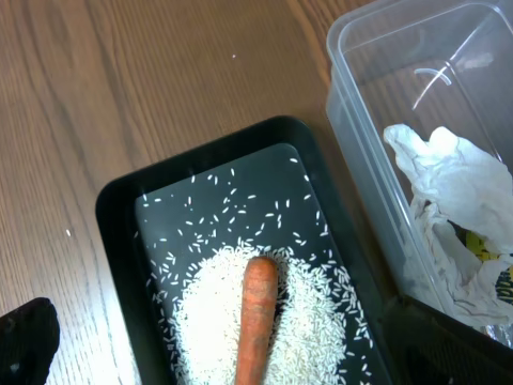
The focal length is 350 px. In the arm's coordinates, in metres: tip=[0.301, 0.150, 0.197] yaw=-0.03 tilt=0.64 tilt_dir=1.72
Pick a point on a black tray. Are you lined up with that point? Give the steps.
Black tray: at (140, 220)
Going straight down, the gripper lands at: (245, 275)
Error right in the image ~ -0.097 m
Error up in the image ~ 0.045 m
Image right, in the arm's axes = (cos(yaw), sin(yaw)) = (cos(-0.03), sin(-0.03)) = (1.000, -0.030)
Image up, in the arm's axes = (-sin(yaw), cos(yaw)) = (0.030, 1.000)
Move = error right * image right + error up * image up = -0.097 * (1.000, -0.030) + 0.045 * (0.030, 1.000) = (-0.096, 0.048) m
Target = tip + move = (0.301, 0.150) + (-0.096, 0.048) = (0.205, 0.198) m
Distance to move = sqrt((-0.096)**2 + 0.048**2) = 0.107 m
Lined up (within 0.02 m)? 0.107 >= 0.02, so no
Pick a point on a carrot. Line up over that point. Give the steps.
Carrot: at (261, 282)
Going straight down, the gripper lands at: (245, 275)
Error right in the image ~ 0.012 m
Error up in the image ~ -0.006 m
Image right, in the arm's axes = (cos(yaw), sin(yaw)) = (cos(-0.03), sin(-0.03)) = (1.000, -0.030)
Image up, in the arm's axes = (-sin(yaw), cos(yaw)) = (0.030, 1.000)
Move = error right * image right + error up * image up = 0.012 * (1.000, -0.030) + (-0.006) * (0.030, 1.000) = (0.012, -0.006) m
Target = tip + move = (0.301, 0.150) + (0.012, -0.006) = (0.313, 0.144) m
Distance to move = sqrt(0.012**2 + (-0.006)**2) = 0.013 m
Lined up before moving (within 0.02 m)? 0.013 < 0.02, so yes
